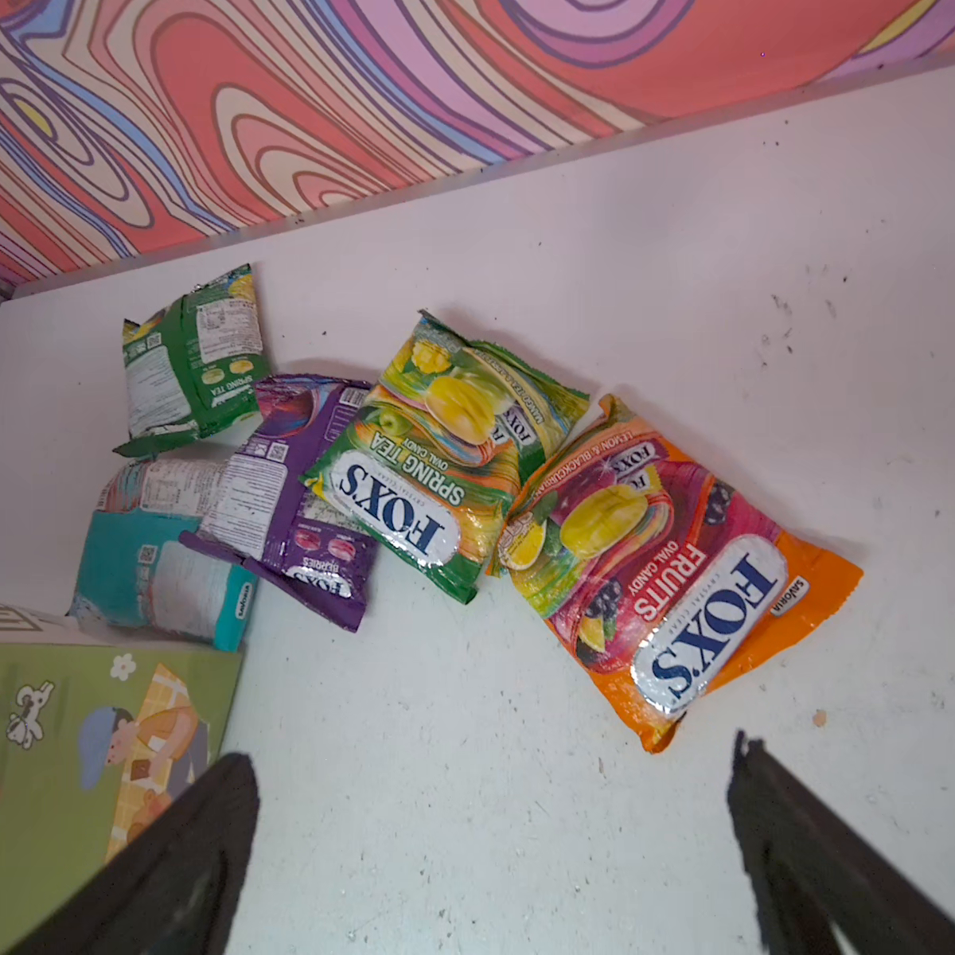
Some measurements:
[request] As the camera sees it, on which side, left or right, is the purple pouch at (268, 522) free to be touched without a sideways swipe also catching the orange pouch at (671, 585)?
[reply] Left.
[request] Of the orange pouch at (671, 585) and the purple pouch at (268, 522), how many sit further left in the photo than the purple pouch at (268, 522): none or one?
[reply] None.
